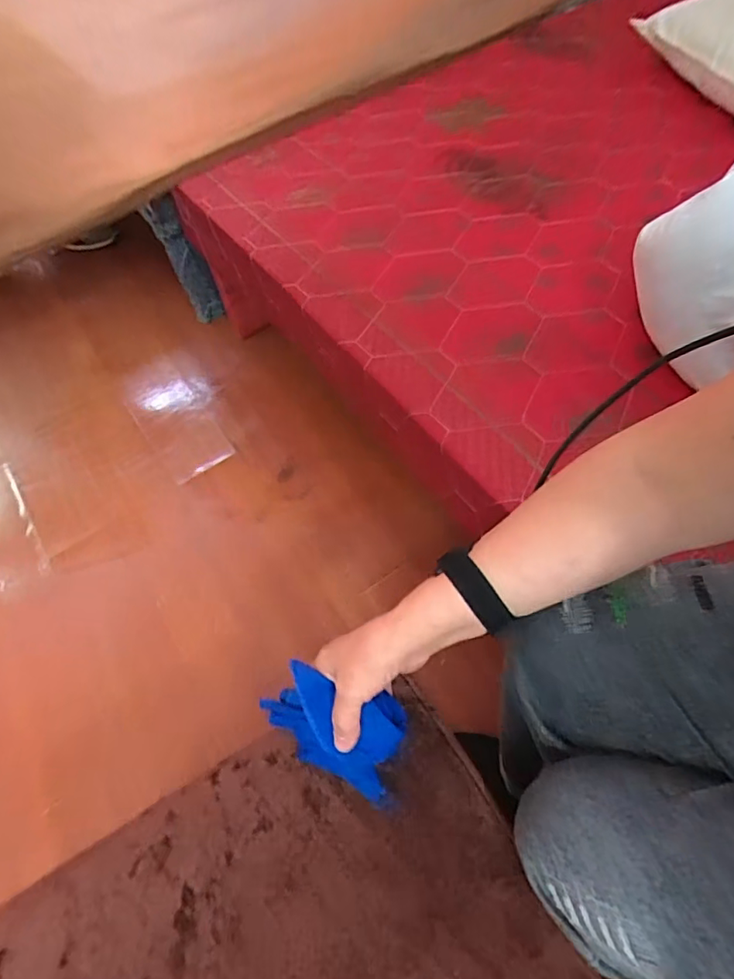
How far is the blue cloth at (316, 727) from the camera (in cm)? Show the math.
Edges: (260, 705), (381, 778)
Actual span ≈ 11.4 cm
Span in pixels = √((381 - 260)² + (778 - 705)²) = 141 px
Focal length ≈ 560 px
Depth = focal length · actual span / span in pixels = 560 · 11.4 / 141 = 45.3 cm
